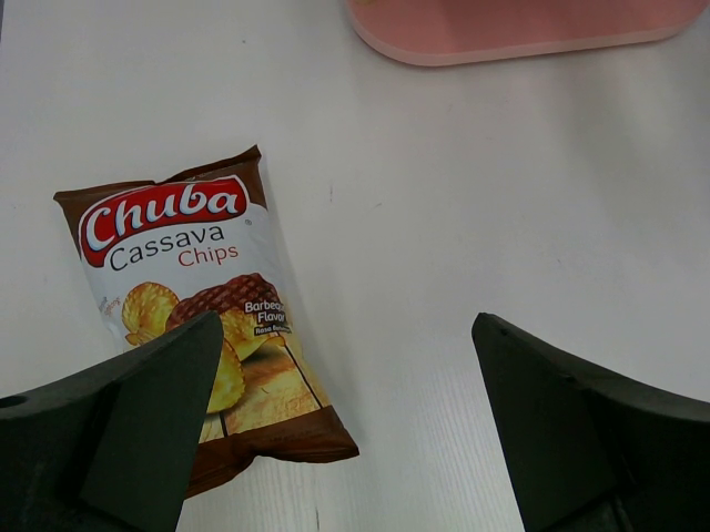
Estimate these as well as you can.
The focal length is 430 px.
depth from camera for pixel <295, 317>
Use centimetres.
Roughly 37.6 cm
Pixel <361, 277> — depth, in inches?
Roughly 15.2 in
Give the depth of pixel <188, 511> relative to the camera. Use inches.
Roughly 13.1 in
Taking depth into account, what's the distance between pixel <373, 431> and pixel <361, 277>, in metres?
Roughly 0.130 m
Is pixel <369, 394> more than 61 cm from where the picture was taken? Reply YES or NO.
NO
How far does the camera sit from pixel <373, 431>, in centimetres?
Roughly 34.8 cm
